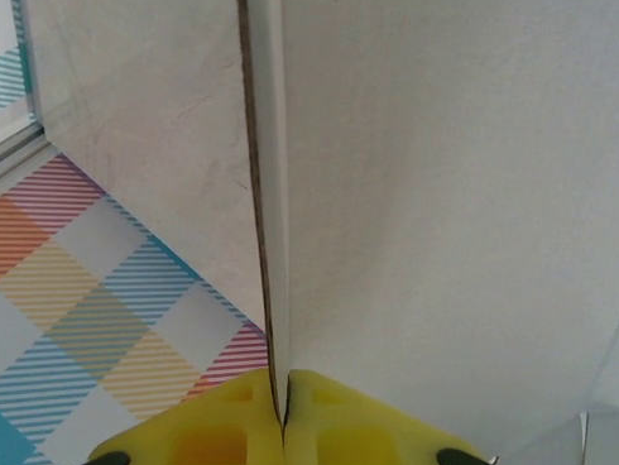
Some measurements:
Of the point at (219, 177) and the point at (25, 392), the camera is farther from the point at (25, 392).
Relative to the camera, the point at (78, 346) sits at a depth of 579 mm.
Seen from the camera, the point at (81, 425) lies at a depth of 550 mm.
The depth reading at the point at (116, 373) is 584 mm.
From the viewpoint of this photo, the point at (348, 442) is 74 mm away.
